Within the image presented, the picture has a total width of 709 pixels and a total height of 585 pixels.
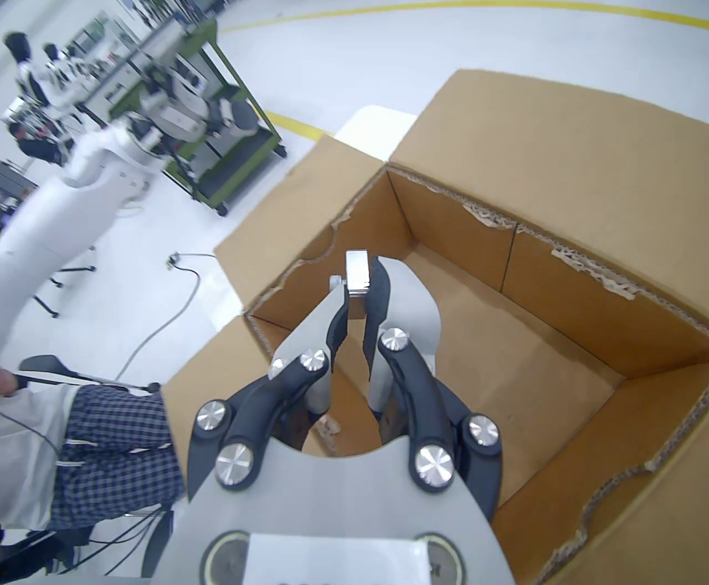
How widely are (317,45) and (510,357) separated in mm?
3127

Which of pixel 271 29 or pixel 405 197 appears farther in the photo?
pixel 271 29

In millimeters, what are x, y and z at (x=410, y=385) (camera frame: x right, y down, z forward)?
(18, 29, 73)

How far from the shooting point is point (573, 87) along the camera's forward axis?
19.3 cm

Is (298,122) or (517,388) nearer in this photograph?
(517,388)

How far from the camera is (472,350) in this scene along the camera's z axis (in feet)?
1.045

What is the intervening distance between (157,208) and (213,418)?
2763 mm

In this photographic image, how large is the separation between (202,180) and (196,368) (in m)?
1.898

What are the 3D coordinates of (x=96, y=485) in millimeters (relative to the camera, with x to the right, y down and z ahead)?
(-629, 516, 598)

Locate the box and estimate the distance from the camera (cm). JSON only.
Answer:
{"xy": [555, 167], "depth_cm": 18.9}

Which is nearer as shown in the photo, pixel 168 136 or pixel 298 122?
pixel 168 136

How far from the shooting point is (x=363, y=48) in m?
2.040

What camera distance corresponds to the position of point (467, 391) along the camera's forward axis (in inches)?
11.97

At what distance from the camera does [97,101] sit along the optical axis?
1.298m

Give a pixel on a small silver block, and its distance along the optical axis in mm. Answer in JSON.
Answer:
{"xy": [358, 269], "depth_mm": 127}

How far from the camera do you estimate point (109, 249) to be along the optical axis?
7.410ft

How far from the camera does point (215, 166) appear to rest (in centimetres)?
180.4

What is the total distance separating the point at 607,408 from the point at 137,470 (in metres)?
0.976

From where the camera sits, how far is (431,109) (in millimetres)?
270
